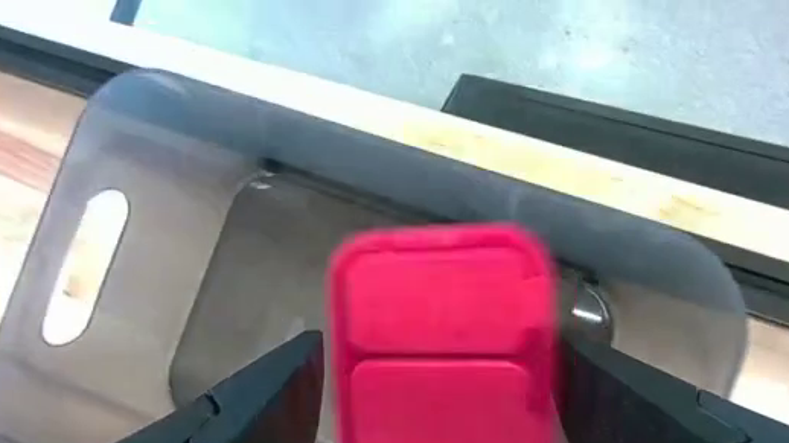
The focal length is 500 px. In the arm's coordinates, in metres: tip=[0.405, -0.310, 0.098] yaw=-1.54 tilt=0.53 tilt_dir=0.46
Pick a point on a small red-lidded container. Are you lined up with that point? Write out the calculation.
Small red-lidded container: at (442, 290)
Where the gripper would land: (449, 357)
Offset right in the picture ~ 0.001 m
Offset up in the picture ~ 0.013 m
Picture right, in the arm's axes = (cos(yaw), sin(yaw)) = (cos(-1.54), sin(-1.54)) = (0.031, -1.000)
Picture up, in the arm's axes = (-sin(yaw), cos(yaw)) = (1.000, 0.031)
Move = offset right * picture right + offset up * picture up = 0.001 * (0.031, -1.000) + 0.013 * (1.000, 0.031) = (0.013, -0.001) m
Target = tip + move = (0.405, -0.310) + (0.013, -0.001) = (0.418, -0.311) m
Distance to move = sqrt(0.013**2 + (-0.001)**2) = 0.013 m
Lined up (within 0.02 m)? 0.013 < 0.02, so yes
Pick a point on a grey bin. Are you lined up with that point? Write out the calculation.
Grey bin: at (249, 180)
Where the gripper would land: (449, 357)
Offset right in the picture ~ -0.107 m
Offset up in the picture ~ 0.075 m
Picture right, in the arm's axes = (cos(yaw), sin(yaw)) = (cos(-1.54), sin(-1.54)) = (0.031, -1.000)
Picture up, in the arm's axes = (-sin(yaw), cos(yaw)) = (1.000, 0.031)
Move = offset right * picture right + offset up * picture up = -0.107 * (0.031, -1.000) + 0.075 * (1.000, 0.031) = (0.072, 0.109) m
Target = tip + move = (0.405, -0.310) + (0.072, 0.109) = (0.477, -0.201) m
Distance to move = sqrt(0.072**2 + 0.109**2) = 0.131 m
Lined up (within 0.02 m)? 0.131 >= 0.02, so no
